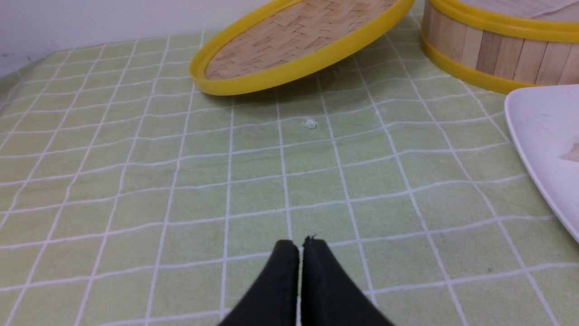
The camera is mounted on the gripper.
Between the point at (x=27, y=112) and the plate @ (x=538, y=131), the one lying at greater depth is the point at (x=27, y=112).
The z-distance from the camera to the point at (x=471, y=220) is 29cm.
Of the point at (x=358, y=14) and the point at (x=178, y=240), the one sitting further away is the point at (x=358, y=14).
